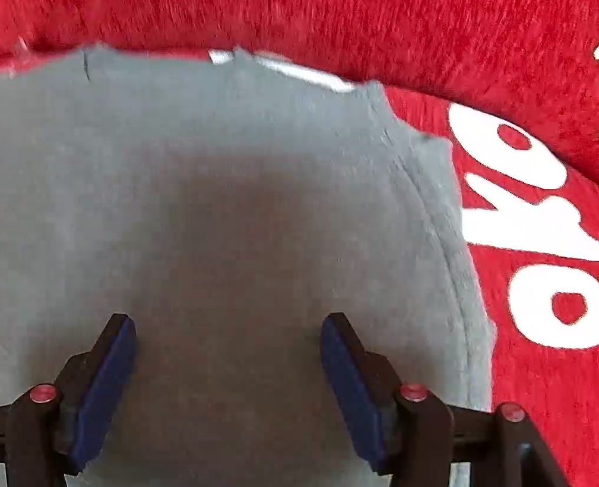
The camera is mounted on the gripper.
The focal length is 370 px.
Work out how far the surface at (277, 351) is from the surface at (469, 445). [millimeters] That's roughly 87 mm.
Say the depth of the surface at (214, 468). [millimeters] 114 mm, roughly.
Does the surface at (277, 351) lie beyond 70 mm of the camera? Yes.
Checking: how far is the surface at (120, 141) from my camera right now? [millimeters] The camera is 193 mm from the surface at (120, 141).
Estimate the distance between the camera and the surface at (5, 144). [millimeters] About 178 mm from the camera.
